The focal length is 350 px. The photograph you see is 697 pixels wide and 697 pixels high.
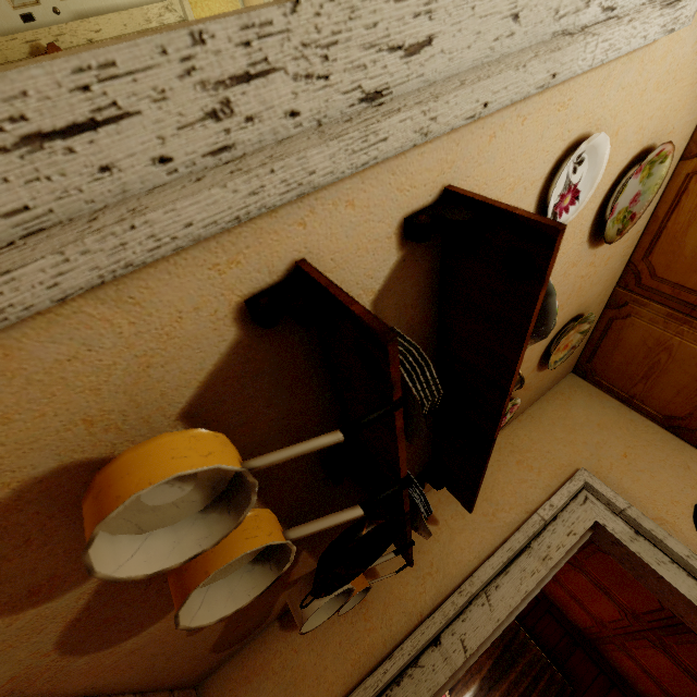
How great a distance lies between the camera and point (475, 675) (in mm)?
4469

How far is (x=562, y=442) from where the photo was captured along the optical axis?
221 cm

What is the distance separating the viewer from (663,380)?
203cm

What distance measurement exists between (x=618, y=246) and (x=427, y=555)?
1846 millimetres

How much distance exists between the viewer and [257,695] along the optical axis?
164 cm

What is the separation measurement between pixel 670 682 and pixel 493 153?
5553mm

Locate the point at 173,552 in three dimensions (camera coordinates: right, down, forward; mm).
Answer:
(-304, 355, 606)

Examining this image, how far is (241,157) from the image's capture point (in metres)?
0.50

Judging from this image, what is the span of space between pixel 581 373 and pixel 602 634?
3950mm

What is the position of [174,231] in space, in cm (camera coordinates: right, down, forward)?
(-23, -16, 47)

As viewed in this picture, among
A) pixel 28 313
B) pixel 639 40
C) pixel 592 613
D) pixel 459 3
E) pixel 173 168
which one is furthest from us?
pixel 592 613

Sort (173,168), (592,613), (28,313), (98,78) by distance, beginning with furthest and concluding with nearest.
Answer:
(592,613), (173,168), (28,313), (98,78)

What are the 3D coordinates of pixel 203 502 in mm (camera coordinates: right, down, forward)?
(-275, 292, 660)

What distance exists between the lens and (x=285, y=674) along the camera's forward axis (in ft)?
5.49

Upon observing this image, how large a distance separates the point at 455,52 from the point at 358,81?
0.69 feet

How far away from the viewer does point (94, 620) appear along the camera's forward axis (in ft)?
3.08

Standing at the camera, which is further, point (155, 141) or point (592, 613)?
point (592, 613)

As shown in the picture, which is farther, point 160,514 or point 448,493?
point 448,493

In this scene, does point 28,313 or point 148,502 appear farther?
point 148,502

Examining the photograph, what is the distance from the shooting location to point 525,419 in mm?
2355

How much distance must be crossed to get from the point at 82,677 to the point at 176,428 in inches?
39.6

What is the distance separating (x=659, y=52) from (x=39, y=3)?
14.8 ft

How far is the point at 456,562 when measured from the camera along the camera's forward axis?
6.14ft
